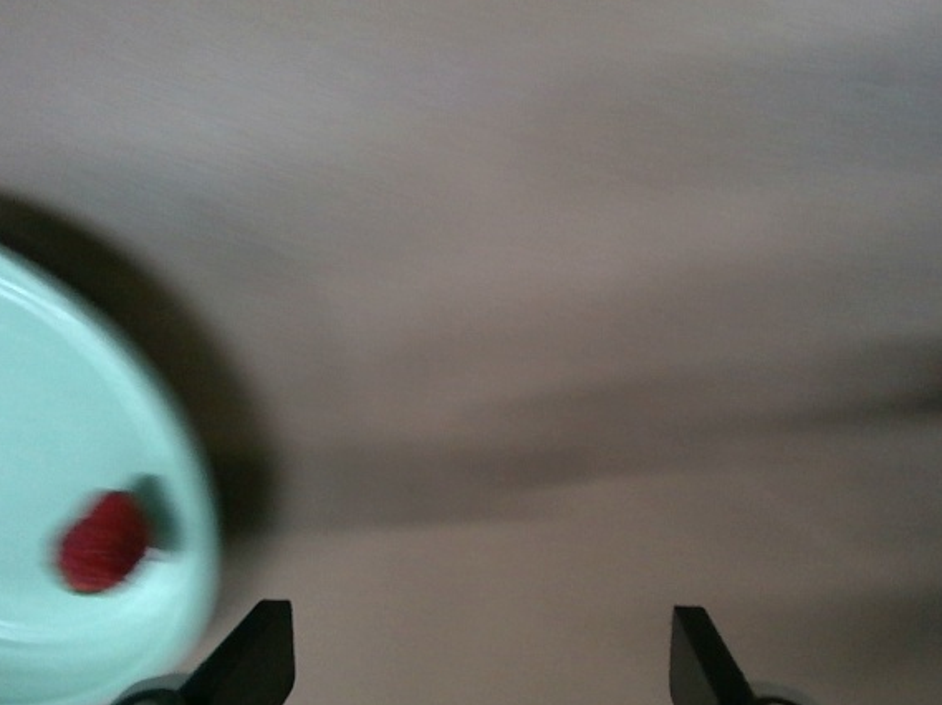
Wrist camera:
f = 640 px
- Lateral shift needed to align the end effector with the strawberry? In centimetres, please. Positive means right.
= -13.3
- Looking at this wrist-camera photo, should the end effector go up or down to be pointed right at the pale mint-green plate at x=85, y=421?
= up
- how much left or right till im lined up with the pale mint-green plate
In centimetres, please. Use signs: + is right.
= -14.3
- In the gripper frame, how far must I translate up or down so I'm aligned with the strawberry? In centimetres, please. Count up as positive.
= 0.8
